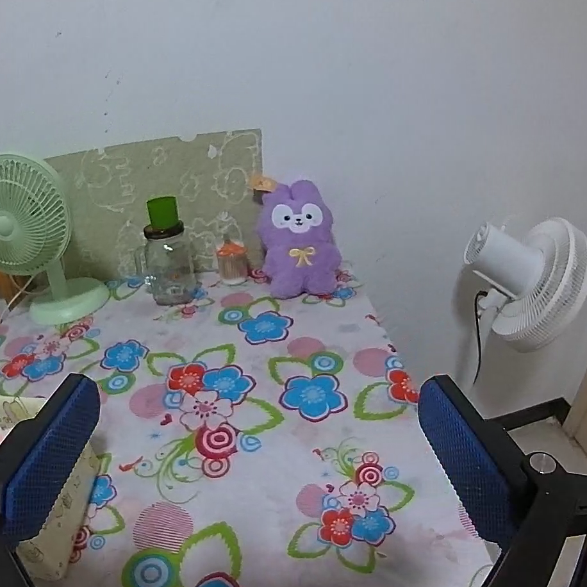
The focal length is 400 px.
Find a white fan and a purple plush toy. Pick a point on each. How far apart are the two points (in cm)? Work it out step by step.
White fan: pixel (540, 277), depth ~ 61.9 cm
Purple plush toy: pixel (294, 225), depth ~ 68.5 cm
Difference in the image plane ~ 48.9 cm
Depth difference = 68.5 - 61.9 = 6.6 cm
Distance = sqrt(difference in the image plane**2 + depth difference**2) = sqrt(48.9**2 + 6.6**2) = 49.3 cm
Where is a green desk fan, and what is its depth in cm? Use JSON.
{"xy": [13, 211], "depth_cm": 53.1}
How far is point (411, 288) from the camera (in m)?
0.855
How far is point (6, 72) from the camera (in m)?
0.637
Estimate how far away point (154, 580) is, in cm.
24.1
